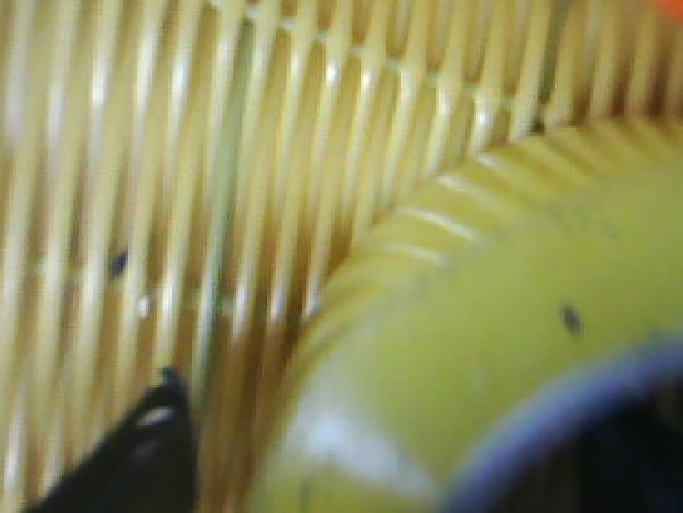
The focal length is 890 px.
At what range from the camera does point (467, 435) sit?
0.267 ft

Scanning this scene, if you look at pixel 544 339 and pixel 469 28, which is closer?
pixel 544 339

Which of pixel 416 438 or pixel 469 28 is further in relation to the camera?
pixel 469 28

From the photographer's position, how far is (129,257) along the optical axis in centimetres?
13.0

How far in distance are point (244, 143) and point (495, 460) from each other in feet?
0.209

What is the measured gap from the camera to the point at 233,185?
0.128m

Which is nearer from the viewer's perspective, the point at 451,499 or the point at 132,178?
the point at 451,499

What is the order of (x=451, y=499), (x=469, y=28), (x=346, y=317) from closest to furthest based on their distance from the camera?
(x=451, y=499) → (x=346, y=317) → (x=469, y=28)

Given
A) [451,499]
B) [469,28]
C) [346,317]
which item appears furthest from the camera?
[469,28]

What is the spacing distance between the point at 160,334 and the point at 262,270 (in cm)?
1.7

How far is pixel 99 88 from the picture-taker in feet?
0.414

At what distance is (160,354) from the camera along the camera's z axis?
0.433ft

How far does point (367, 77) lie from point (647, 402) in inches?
2.45

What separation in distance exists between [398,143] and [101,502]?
0.063 m

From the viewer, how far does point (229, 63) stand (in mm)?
125

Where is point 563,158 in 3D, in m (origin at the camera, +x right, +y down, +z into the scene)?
(0.026, -0.012, 0.106)

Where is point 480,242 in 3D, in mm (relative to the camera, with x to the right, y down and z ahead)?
(14, -1, 92)

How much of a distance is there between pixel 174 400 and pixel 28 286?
3.3 centimetres

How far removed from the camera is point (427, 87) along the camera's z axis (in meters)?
0.125

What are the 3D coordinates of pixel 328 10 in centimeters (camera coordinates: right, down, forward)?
(-0.2, -3.5, 12.4)

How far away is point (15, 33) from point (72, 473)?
6.4 cm

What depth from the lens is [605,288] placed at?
0.271 feet

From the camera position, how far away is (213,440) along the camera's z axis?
133mm
